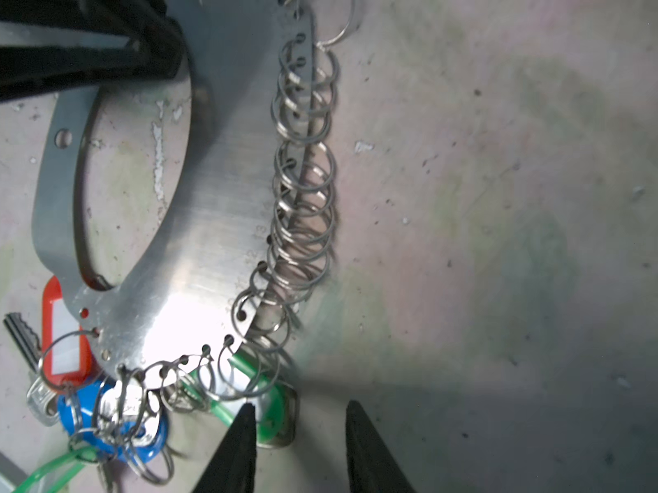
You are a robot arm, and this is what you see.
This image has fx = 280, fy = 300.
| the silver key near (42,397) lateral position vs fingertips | Left by 0.11 m |
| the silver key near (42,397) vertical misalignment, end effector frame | Down by 0.02 m |
